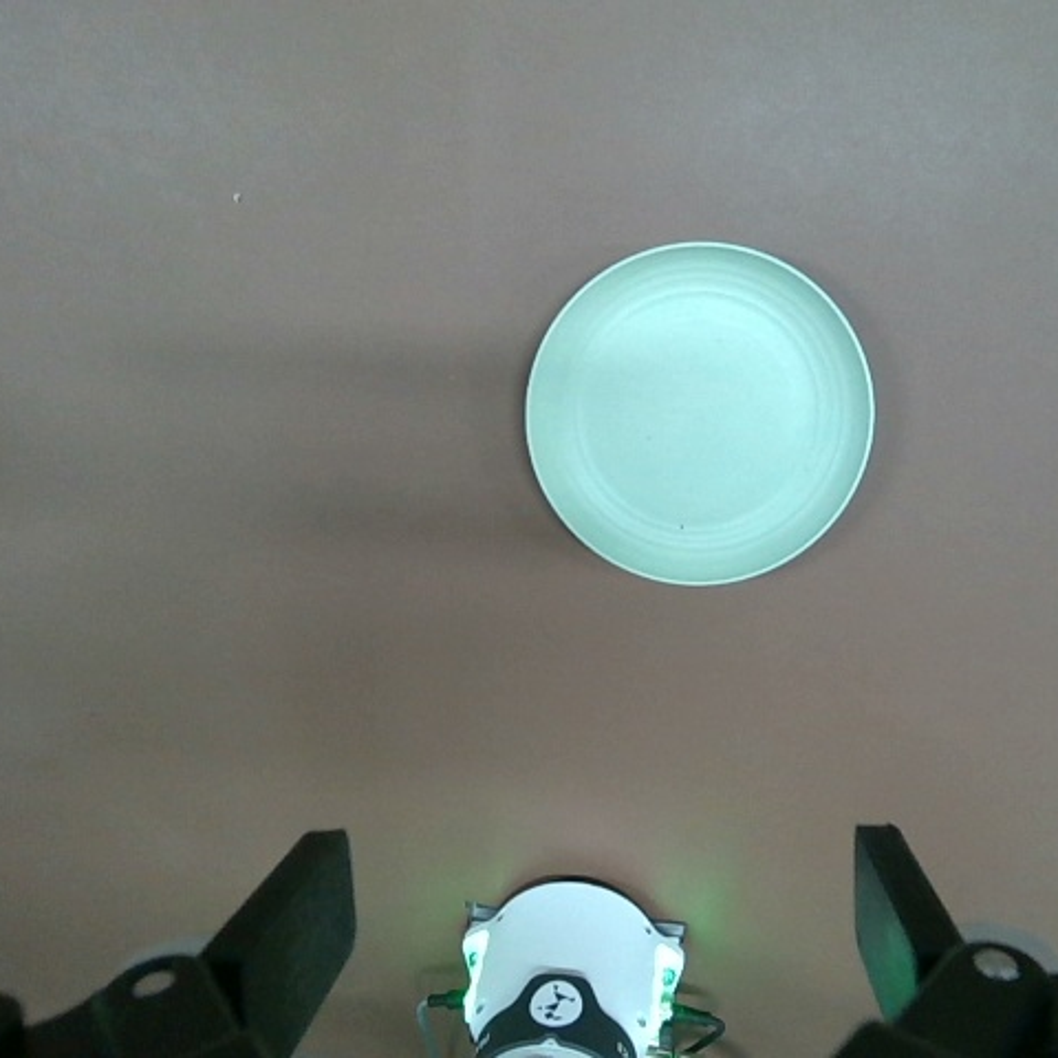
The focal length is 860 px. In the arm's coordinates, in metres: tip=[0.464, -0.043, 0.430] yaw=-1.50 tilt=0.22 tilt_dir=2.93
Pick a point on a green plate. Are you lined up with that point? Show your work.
Green plate: pixel (702, 402)
Going straight down, the gripper lands at: (676, 414)
Offset right in the image ~ 0.018 m
Offset up in the image ~ 0.009 m
Image right, in the arm's axes = (cos(yaw), sin(yaw)) = (cos(-1.50), sin(-1.50)) = (0.071, -0.997)
Image up, in the arm's axes = (-sin(yaw), cos(yaw)) = (0.997, 0.071)
Move = offset right * image right + offset up * image up = 0.018 * (0.071, -0.997) + 0.009 * (0.997, 0.071) = (0.010, -0.017) m
Goal = tip + move = (0.464, -0.043) + (0.010, -0.017) = (0.474, -0.060) m
Length of the move = sqrt(0.010**2 + (-0.017)**2) = 0.01972 m
Lined up (within 0.02 m)? 0.01972 < 0.02, so yes
